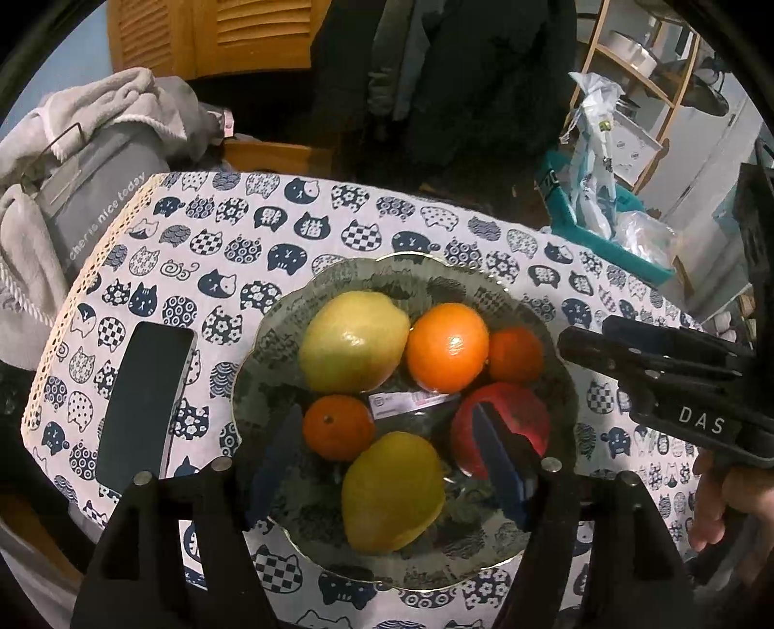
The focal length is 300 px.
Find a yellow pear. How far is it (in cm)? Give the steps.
Location: (353, 343)
Opposite edges: (338, 392), (369, 291)
Apparent span = √((369 - 338)² + (392 - 291)²) = 106 px
True span ≈ 7.3 cm
Distance from the camera = focal length × true span / apparent span = 300 × 7.3 / 106 = 20.7 cm
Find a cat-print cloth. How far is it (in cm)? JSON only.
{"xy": [218, 245], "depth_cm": 27.2}
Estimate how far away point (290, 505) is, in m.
0.176
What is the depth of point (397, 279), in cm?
27.8
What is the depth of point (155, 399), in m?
0.186
